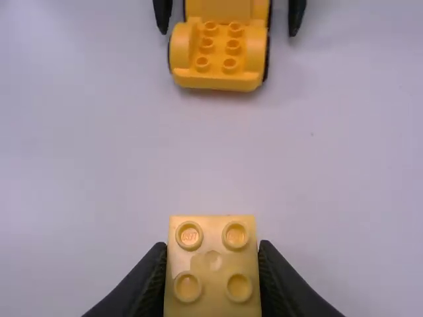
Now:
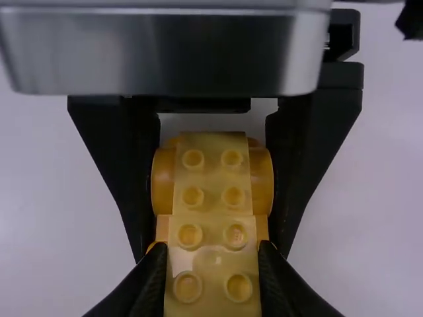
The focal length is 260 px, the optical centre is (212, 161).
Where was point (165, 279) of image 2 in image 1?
on the gripper
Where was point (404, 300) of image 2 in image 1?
[363, 84]
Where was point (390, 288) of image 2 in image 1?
[354, 78]
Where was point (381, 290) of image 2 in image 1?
[347, 79]
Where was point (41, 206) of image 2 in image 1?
[106, 35]
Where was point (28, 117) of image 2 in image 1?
out of view
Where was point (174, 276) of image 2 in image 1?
moved
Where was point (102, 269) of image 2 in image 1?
[146, 65]
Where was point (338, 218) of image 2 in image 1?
[320, 42]
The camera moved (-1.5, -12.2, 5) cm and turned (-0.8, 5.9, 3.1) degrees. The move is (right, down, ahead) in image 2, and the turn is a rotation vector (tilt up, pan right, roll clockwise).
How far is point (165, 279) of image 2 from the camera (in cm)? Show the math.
In image 1: it moves with the camera, so can't triangulate
Estimated depth ≈ 8.5 cm
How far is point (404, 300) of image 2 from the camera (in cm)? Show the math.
In image 1: (363, 84)
Lens distortion: small
With the camera's turn undone = (363, 84) rotated by (0.8, -5.9, -3.1) degrees = (325, 77)
Parallax in y = 77 - 300 = -223 px
Pixels from centre = 77 - 161 = -84 px
Depth = (focal length · move down - pixels from centre · move ahead) / parallax = (260 · (-12.2) - (-84) · 5) / (-223) = (-3172 - (-420)) / (-223) = -2752 / (-223) = 12.3 cm
